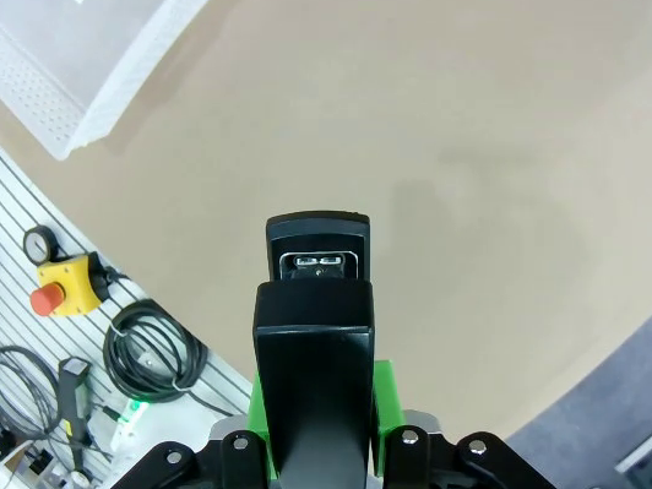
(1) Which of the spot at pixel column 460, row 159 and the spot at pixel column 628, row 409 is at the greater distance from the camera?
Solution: spot at pixel column 628, row 409
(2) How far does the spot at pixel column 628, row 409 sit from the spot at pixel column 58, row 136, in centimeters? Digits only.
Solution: 193.1
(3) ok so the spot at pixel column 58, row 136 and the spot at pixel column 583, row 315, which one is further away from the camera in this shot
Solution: spot at pixel column 583, row 315
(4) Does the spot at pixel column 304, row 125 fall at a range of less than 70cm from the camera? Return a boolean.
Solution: true
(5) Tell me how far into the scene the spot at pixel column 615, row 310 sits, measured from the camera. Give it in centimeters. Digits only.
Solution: 37.2
